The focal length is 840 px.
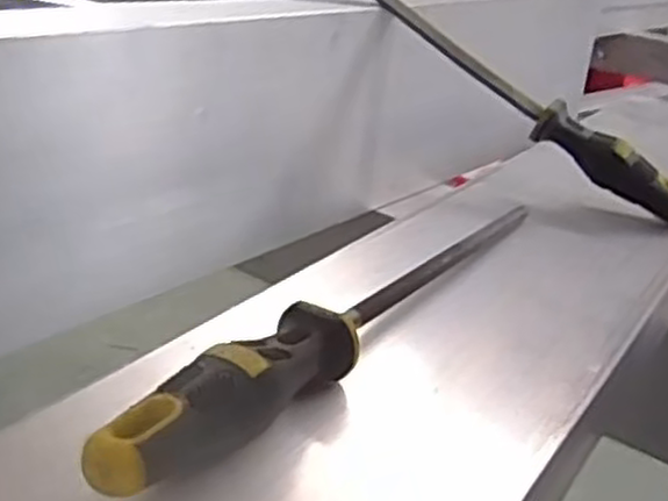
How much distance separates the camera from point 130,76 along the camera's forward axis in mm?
409

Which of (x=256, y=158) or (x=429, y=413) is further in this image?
(x=256, y=158)

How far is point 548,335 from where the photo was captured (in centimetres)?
38.0

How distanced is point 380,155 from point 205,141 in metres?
0.201

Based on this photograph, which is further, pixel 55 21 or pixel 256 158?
pixel 256 158

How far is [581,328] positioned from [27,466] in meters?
0.247

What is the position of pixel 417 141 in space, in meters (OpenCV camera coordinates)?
(0.067, -0.087, 0.675)

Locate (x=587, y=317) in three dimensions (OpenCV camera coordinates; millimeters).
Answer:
(120, 32, 397)

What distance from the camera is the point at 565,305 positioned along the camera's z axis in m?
0.405

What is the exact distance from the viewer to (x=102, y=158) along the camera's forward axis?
0.414 meters

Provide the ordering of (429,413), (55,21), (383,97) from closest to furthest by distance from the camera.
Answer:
1. (429,413)
2. (55,21)
3. (383,97)

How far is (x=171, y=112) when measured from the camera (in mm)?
437

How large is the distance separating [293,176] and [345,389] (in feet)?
0.818

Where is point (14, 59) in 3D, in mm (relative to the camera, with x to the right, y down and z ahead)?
(-134, -80, 358)

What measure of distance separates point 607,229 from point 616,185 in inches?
1.33

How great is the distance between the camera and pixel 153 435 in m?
0.241

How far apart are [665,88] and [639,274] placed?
162.9 cm

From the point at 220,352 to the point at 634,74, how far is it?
1858 mm

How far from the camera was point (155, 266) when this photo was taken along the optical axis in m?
0.465

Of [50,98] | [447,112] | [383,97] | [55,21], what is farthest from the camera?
[447,112]

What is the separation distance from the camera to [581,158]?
53.2 centimetres

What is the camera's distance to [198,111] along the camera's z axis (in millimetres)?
450

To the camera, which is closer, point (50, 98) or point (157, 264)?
point (50, 98)
